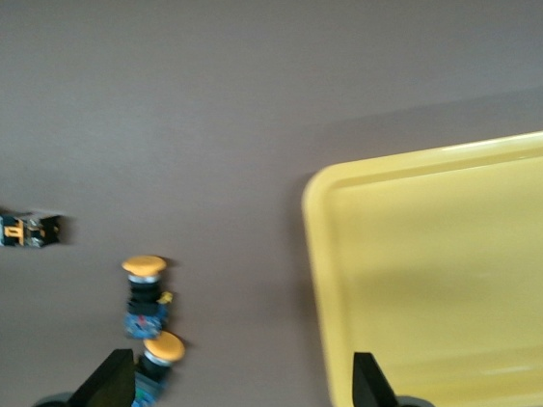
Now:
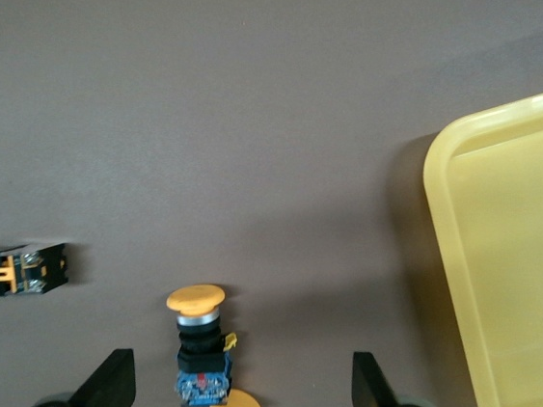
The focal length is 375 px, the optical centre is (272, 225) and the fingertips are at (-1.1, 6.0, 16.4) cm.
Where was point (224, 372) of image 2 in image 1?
[158, 318]
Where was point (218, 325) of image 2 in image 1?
[158, 285]
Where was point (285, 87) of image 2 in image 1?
[224, 124]
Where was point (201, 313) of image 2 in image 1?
[145, 275]
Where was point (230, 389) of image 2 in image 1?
[162, 330]
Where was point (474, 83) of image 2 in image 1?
[355, 138]
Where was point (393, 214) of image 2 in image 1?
[288, 224]
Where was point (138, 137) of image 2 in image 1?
[117, 147]
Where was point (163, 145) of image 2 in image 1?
[134, 155]
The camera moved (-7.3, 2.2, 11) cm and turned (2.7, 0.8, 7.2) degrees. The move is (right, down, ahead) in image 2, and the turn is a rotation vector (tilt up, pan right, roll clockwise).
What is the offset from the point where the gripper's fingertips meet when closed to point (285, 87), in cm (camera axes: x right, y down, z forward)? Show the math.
Match in image 1: (224, 124)
Lens distortion: small
With the camera's turn undone = (224, 124) rotated by (-2.7, -0.8, -7.2) degrees = (208, 150)
Disparity in x = 208 − 285 = -77 px
Pixels from centre = 208 − 272 = -64 px
Depth = (focal length × move right − pixels from centre × move ahead) / disparity = (375 × (-7.3) − (-64) × 11) / (-77) = (-2737.5 − (-704)) / (-77) = -2033.5 / (-77) = 26.4 cm
Right of the camera = (x − centre x) × depth / focal length = (285 − 272) × 26.4 / 375 = 0.9 cm
Down from the camera = (y − centre y) × depth / focal length = (87 − 225) × 26.4 / 375 = -9.7 cm
Offset = (right, down, depth) − fingertips = (0.9, -9.7, 26.4) − (-1.1, 6.0, 16.4) = (2.0, -15.7, 10.0) cm
Between the fingers? no
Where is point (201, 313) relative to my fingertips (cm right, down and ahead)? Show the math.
Match in image 1: (145, 275)
Lens distortion: small
With the camera's turn undone = (145, 275) rotated by (-2.7, -0.8, -7.2) degrees = (147, 309)
Disparity in x = 147 − 201 = -54 px
Pixels from centre = 147 − 272 = -125 px
Depth = (focal length × move right − pixels from centre × move ahead) / disparity = (375 × (-7.3) − (-125) × 11) / (-54) = (-2737.5 − (-1375)) / (-54) = -1362.5 / (-54) = 25.2 cm
Right of the camera = (x − centre x) × depth / focal length = (201 − 272) × 25.2 / 375 = -4.8 cm
Down from the camera = (y − centre y) × depth / focal length = (313 − 225) × 25.2 / 375 = 5.9 cm
Offset = (right, down, depth) − fingertips = (-4.8, 5.9, 25.2) − (-1.1, 6.0, 16.4) = (-3.7, -0.1, 8.8) cm
Between the fingers? no
